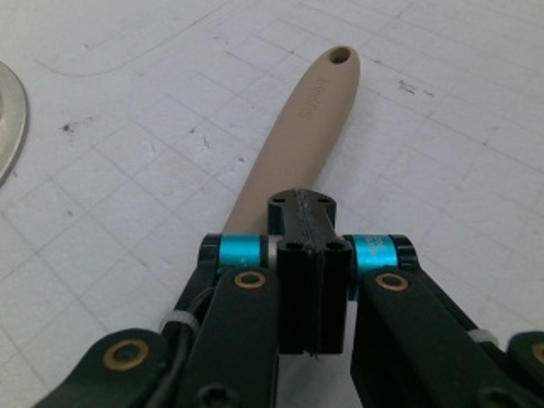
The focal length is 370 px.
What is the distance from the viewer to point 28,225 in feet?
0.41

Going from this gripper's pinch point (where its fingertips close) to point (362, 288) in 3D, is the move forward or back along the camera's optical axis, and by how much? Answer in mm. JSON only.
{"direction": "back", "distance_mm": 44}

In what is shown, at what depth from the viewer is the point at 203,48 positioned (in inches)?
7.08

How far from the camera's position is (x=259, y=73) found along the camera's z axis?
169 mm

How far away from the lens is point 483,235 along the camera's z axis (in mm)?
123

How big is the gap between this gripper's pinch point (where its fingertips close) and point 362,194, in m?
0.03

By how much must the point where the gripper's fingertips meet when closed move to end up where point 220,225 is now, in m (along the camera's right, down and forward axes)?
(-0.023, -0.001, 0.005)

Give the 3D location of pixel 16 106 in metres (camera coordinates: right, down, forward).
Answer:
(-0.110, -0.042, 0.154)

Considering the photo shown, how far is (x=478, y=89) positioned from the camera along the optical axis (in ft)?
0.54

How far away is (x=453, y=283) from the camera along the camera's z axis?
4.46 inches

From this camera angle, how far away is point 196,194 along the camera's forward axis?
0.430 ft

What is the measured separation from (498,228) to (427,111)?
57 mm

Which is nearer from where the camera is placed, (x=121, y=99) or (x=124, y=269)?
(x=124, y=269)

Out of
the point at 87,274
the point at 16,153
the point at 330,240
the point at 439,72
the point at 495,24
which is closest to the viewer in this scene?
the point at 330,240

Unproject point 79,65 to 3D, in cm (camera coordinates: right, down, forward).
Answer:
(-9.2, -6.6, 17.3)

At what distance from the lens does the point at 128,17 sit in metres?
0.20

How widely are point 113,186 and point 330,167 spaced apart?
8.0 centimetres

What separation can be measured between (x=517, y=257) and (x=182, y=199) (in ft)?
0.37

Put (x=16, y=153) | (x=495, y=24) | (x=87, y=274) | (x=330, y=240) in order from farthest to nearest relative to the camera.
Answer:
(x=495, y=24) → (x=16, y=153) → (x=87, y=274) → (x=330, y=240)

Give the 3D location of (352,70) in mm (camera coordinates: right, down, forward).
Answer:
(32, -52, 145)

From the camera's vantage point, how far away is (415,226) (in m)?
0.12

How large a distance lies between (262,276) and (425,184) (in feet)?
0.29

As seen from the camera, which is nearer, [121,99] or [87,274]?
[87,274]

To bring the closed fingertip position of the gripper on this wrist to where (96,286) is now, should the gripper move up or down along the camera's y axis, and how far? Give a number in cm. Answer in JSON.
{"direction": "down", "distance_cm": 1.8}

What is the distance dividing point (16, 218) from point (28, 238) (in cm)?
1.1

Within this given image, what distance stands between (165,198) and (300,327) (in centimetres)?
7.5

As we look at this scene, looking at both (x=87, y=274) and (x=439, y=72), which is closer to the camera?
(x=87, y=274)
